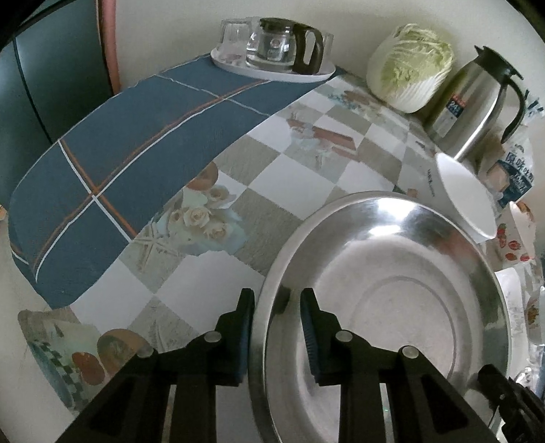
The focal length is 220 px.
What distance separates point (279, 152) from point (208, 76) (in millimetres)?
239

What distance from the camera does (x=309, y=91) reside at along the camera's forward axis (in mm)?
333

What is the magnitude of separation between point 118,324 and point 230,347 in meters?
0.118

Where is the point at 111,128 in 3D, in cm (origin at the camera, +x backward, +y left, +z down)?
(-23.1, 22.4, -13.4)

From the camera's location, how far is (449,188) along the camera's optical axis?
229 mm

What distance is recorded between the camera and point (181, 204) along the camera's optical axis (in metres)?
0.186

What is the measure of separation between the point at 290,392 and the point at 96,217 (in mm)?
218

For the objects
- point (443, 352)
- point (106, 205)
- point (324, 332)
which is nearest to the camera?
point (324, 332)

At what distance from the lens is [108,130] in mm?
229

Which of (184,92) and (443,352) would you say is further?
(184,92)

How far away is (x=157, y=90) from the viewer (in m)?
0.288

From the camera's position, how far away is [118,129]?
23.1 cm

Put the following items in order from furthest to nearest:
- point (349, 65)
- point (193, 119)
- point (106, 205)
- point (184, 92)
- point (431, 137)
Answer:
point (349, 65)
point (431, 137)
point (184, 92)
point (193, 119)
point (106, 205)

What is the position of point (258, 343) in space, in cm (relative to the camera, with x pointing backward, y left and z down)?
(-8.9, 0.6, 5.4)

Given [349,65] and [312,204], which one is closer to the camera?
[312,204]

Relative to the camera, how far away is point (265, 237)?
18.1 cm

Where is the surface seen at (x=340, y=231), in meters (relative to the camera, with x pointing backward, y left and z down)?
(-0.153, -0.048, 0.007)

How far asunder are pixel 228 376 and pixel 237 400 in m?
0.089

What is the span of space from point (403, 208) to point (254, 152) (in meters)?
0.157

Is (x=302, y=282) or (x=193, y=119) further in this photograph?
(x=193, y=119)

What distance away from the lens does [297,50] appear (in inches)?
12.54

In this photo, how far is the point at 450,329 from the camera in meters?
0.132

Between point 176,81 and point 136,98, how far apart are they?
0.078 metres
